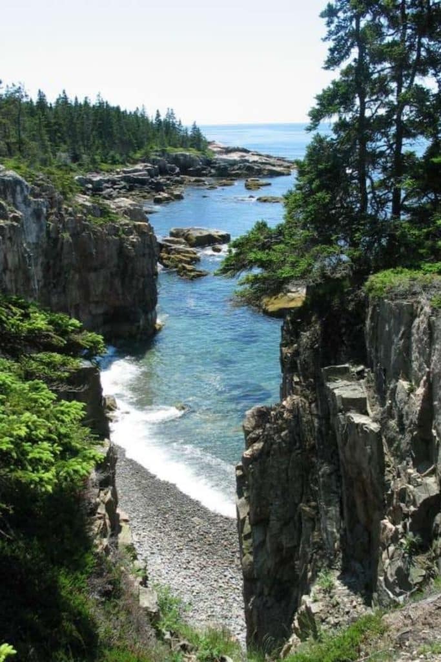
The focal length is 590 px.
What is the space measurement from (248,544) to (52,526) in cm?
936

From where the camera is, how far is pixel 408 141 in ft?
86.7

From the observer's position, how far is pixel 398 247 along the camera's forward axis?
21.9 metres

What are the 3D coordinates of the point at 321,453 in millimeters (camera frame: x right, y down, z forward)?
(3545, 4307, 20594)

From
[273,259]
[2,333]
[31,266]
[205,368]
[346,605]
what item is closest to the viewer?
[2,333]

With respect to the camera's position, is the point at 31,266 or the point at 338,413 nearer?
the point at 338,413

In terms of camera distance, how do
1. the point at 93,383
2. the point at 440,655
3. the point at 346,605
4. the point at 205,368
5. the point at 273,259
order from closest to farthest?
the point at 440,655 → the point at 346,605 → the point at 93,383 → the point at 273,259 → the point at 205,368

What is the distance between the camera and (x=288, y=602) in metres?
20.8

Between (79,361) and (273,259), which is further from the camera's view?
(273,259)

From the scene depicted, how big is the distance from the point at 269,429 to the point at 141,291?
34.6m

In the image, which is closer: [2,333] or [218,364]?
[2,333]

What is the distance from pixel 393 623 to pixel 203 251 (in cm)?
6808

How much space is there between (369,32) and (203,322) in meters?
34.8

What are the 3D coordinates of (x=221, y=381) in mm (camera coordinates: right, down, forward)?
(49, 3814, 44031)

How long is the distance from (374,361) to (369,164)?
9.78 meters

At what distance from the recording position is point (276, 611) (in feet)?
68.2

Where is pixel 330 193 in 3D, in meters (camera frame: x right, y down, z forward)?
(4.58, -5.70, 24.30)

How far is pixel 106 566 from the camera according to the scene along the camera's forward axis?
14.8m

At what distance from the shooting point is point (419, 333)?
16438mm

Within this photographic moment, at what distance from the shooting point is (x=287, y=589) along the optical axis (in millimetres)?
21016

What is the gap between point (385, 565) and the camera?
1570 cm

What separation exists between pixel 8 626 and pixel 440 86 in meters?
24.0

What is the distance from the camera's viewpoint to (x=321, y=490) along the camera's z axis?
1953cm
